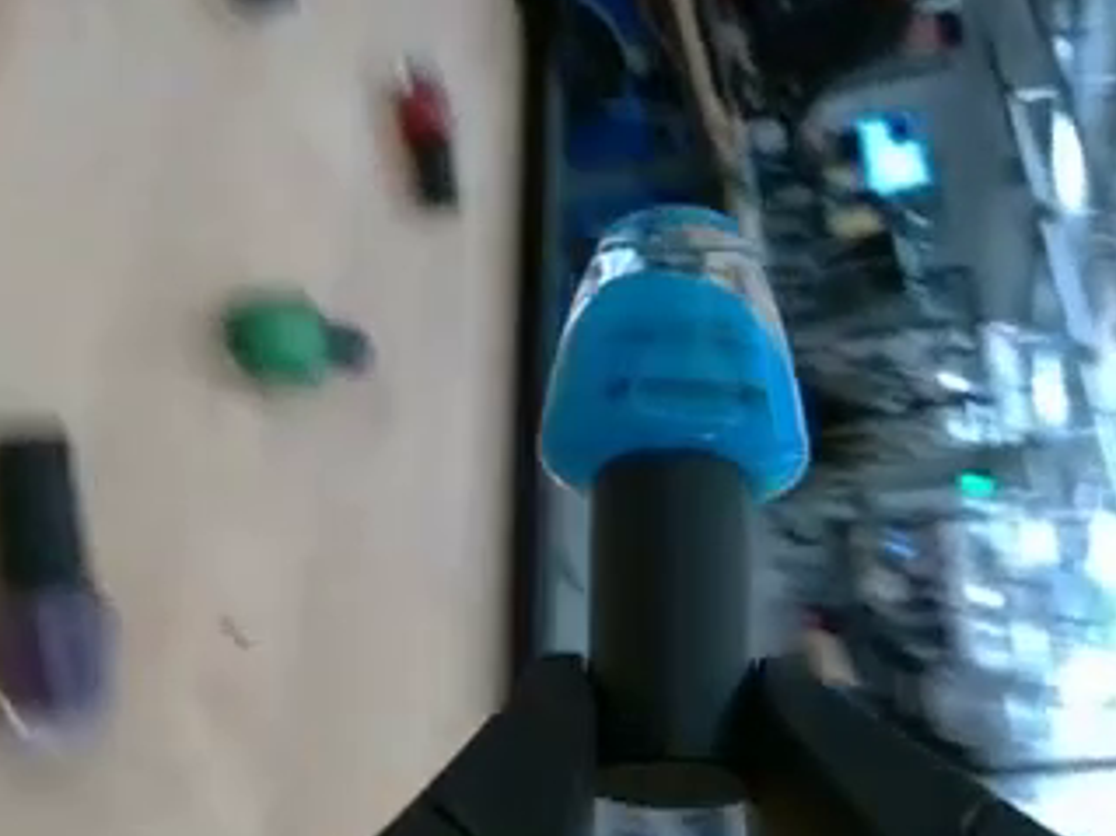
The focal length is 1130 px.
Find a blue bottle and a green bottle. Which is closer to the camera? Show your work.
Blue bottle: pixel (669, 376), depth ≈ 11.1 cm
Green bottle: pixel (288, 344), depth ≈ 31.4 cm
Comparison: 11.1 < 31.4
Closer to the camera: blue bottle
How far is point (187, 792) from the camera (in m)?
0.263
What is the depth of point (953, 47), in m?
4.707
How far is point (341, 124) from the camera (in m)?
0.405
